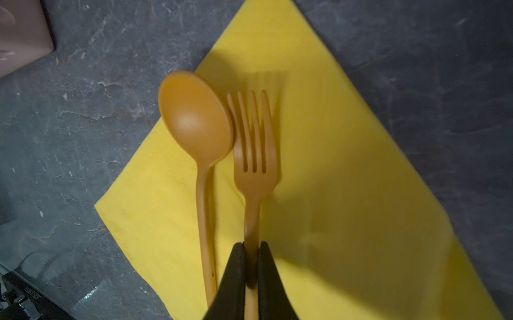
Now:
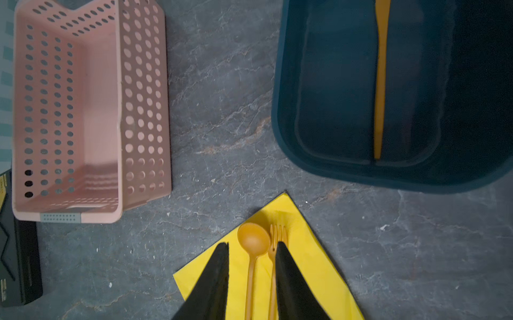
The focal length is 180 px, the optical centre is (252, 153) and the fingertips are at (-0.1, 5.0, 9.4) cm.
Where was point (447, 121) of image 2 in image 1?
out of view
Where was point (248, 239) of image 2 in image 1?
[185, 120]
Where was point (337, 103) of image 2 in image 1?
out of view
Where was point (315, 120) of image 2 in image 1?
out of view
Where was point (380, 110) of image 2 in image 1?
out of view
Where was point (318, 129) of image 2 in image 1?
out of view
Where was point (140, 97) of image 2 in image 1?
out of view
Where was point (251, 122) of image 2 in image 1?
out of view
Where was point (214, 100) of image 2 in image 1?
out of view
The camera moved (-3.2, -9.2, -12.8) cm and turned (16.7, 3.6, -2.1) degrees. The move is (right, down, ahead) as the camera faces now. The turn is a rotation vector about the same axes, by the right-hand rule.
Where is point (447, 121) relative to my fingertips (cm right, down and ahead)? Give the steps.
Match in image 1: out of view, so can't triangulate
Depth ~ 16.3 cm
Right of the camera ~ 17.8 cm
Down from the camera ~ -2.7 cm
Offset = (right, down, depth) - fingertips = (17.8, -2.7, 16.3) - (-0.1, 5.0, 9.4) = (17.9, -7.7, 6.9) cm
Between the fingers? no
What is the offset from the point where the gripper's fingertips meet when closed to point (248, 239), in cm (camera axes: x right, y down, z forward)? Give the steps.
Match in image 1: (185, 120)
Lens distortion: small
With the camera's turn undone = (185, 120) rotated by (-16.7, -3.6, 2.1) degrees = (173, 170)
Shift in x = 173 - 248 = -75 px
Pixels from centre = 173 - 252 = -79 px
Depth = (focal length * move right - pixels from centre * move ahead) / shift = (180 * (-3.2) - (-79) * (-12.8)) / (-75) = (-576 - 1011.2) / (-75) = -1587.2 / (-75) = 21.2 cm
Right of the camera ~ -0.4 cm
Down from the camera ~ 9.6 cm
Offset = (right, down, depth) - fingertips = (-0.4, 9.6, 21.2) - (-0.1, 5.0, 9.4) = (-0.3, 4.6, 11.8) cm
Between the fingers? no
